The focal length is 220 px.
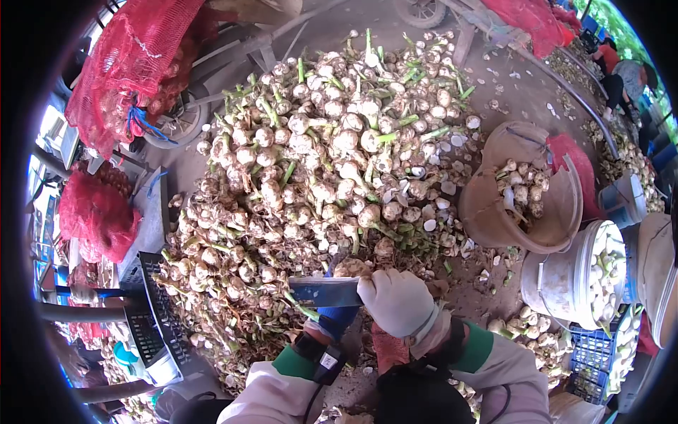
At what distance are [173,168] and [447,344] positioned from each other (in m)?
1.18

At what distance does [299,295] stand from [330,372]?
5.13 inches

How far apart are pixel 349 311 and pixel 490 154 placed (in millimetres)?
371

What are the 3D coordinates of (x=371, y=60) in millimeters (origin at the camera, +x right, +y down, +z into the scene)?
(42, -531, 592)

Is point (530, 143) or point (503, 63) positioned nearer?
point (530, 143)

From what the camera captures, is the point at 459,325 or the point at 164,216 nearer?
the point at 459,325

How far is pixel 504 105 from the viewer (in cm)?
70.4

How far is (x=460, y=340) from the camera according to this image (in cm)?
25.5

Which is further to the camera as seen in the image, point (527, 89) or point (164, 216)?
point (527, 89)

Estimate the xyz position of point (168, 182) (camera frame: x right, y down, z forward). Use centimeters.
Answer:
(-88.5, -16.8, 70.9)

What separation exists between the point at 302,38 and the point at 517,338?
5.674ft

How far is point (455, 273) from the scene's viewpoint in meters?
0.57

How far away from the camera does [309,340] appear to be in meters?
0.30

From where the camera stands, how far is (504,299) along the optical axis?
52.7cm

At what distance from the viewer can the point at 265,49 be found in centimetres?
49.3

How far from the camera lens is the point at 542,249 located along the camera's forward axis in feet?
0.95

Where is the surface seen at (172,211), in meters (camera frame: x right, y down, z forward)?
(-0.763, -0.028, 0.645)

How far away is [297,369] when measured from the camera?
264mm

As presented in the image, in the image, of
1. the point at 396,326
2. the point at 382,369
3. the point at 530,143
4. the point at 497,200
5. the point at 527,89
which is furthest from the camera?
the point at 527,89

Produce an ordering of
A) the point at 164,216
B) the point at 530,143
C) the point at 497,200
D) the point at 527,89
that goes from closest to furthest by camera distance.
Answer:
1. the point at 497,200
2. the point at 530,143
3. the point at 164,216
4. the point at 527,89

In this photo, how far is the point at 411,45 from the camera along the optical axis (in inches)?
27.78

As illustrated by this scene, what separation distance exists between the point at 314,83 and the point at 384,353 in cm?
78.2

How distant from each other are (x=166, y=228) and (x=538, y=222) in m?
1.22
